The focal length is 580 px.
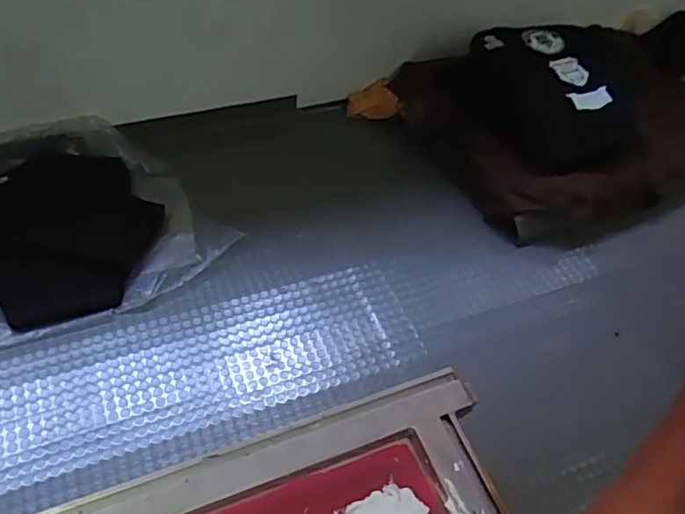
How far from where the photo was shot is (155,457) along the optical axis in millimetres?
1257

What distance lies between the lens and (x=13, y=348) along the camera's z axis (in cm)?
132.3

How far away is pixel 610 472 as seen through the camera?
55.70 inches

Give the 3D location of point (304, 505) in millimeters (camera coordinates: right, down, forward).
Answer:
(-32, 202, 463)

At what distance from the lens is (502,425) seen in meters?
1.465

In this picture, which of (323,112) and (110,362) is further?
(323,112)

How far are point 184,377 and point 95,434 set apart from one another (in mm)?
241

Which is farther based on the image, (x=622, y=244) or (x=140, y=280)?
(x=622, y=244)

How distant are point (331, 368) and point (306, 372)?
0.219 ft

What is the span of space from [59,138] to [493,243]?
131.9 centimetres

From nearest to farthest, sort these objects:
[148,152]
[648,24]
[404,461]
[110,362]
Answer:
[404,461] < [110,362] < [148,152] < [648,24]

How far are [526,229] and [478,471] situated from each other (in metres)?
1.447

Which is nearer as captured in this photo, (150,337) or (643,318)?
(150,337)

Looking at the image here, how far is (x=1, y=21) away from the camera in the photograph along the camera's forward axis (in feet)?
4.250

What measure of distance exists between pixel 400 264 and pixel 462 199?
0.302 metres

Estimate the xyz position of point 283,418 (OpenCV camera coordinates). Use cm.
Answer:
(-14.5, 38.7, 136.9)

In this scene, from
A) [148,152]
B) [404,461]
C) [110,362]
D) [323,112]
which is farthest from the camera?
[323,112]

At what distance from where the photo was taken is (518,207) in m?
1.808

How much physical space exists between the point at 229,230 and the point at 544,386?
95.1cm

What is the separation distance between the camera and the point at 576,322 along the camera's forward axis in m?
1.683

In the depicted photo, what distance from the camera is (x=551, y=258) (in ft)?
5.980

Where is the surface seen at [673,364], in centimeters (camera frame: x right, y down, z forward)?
(87.7, 28.7, 160.9)

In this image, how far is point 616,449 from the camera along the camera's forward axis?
146.9 cm
